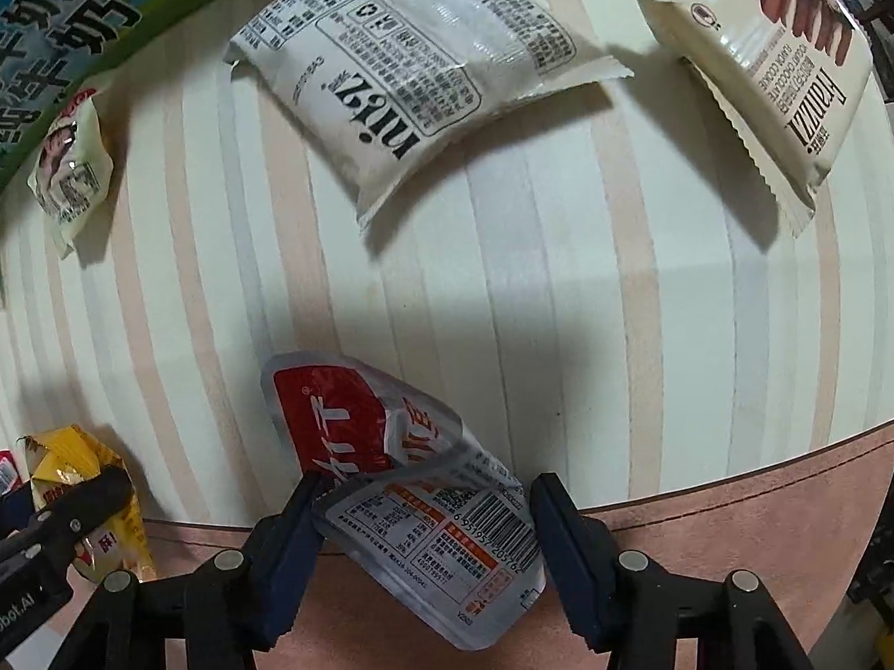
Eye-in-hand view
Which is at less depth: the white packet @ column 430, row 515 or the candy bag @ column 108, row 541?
That's the white packet.

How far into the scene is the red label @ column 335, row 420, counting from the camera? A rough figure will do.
Looks like 12 centimetres.

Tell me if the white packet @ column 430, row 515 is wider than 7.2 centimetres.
no

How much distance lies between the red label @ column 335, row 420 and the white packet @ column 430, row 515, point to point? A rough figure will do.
It comes to 4 centimetres.

